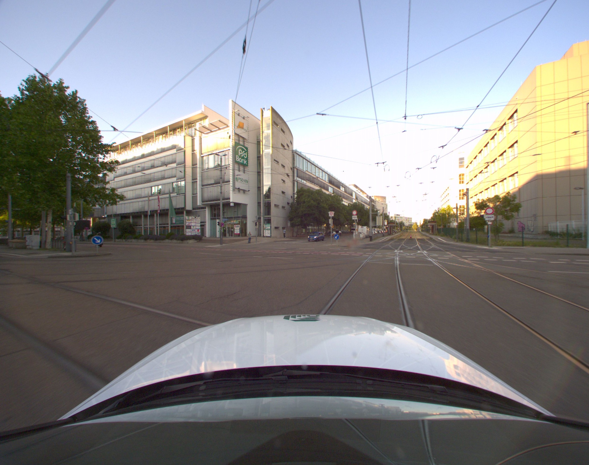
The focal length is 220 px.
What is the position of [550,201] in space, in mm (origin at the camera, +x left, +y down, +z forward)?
(-31201, -3617, 27289)

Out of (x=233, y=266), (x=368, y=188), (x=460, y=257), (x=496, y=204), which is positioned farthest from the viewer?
(x=496, y=204)

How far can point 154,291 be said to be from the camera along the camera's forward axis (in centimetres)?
617

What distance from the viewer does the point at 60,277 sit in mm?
8511

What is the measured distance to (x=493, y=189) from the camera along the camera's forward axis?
4373cm

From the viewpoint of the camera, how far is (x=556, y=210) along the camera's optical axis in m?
27.1

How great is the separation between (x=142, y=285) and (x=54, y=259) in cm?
1387

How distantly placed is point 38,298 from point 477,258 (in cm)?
1764

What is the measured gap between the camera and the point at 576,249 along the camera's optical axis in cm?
1516

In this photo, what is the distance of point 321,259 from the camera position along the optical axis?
42.4 feet

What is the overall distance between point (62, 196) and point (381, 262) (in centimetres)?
2696

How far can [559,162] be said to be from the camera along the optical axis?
26.9 m

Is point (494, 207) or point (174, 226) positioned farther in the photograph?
point (174, 226)

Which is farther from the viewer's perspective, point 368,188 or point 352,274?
point 368,188

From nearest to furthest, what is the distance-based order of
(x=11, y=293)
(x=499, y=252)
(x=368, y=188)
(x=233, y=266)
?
1. (x=11, y=293)
2. (x=233, y=266)
3. (x=499, y=252)
4. (x=368, y=188)

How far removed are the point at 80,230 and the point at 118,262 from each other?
53436 millimetres

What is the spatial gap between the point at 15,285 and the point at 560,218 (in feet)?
151

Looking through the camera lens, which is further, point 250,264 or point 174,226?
point 174,226

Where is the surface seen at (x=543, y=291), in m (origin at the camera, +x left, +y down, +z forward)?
(-6.13, 1.49, 5.51)

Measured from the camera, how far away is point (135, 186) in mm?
56189

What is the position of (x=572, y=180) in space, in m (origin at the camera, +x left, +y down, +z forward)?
(-32.87, -6.06, 26.44)

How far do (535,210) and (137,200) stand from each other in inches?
3018

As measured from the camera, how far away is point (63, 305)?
16.6 ft
